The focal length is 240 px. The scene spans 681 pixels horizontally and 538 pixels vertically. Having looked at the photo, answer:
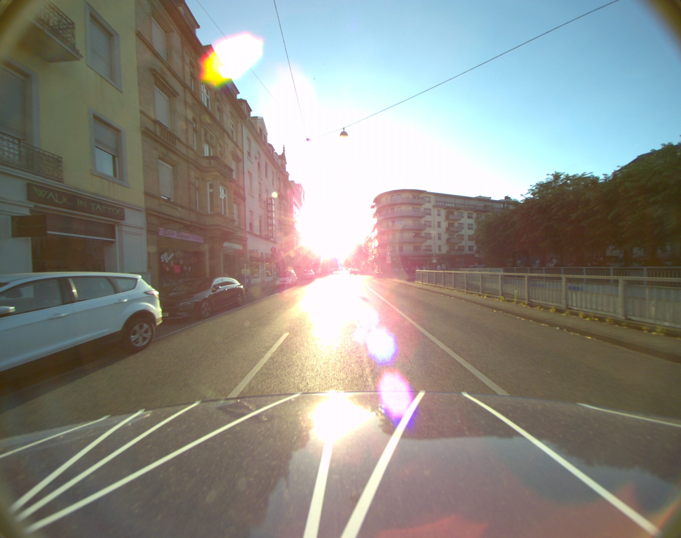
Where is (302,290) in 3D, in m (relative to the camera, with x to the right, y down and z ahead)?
(-3.11, 1.50, 18.66)

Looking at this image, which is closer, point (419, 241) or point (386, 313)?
point (386, 313)

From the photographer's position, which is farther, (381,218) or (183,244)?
(381,218)

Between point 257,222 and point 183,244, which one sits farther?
point 257,222

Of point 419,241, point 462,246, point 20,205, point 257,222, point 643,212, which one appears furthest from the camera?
point 462,246

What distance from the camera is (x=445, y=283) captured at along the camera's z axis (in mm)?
14441

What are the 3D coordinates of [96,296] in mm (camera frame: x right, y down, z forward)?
(-5584, 568, 5445)

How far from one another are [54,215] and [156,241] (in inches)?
155

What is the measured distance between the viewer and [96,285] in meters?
4.44

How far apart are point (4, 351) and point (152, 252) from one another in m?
9.95

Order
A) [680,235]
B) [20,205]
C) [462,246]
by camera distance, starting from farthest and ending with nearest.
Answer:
[462,246]
[680,235]
[20,205]

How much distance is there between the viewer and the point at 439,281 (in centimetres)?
1529

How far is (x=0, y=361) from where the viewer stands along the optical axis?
9.80 ft

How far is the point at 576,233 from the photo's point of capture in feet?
59.0

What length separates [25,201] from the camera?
23.0 feet

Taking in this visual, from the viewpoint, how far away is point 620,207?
587 inches

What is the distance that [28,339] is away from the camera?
10.7 feet

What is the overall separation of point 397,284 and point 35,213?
21.3 metres

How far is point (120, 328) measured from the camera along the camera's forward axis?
4.53 m

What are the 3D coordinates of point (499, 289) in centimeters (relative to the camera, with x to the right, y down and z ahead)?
(624, 70, 947)

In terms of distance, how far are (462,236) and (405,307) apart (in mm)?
58030

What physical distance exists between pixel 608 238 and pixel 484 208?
52.4 metres

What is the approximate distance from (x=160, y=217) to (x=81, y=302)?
904 cm
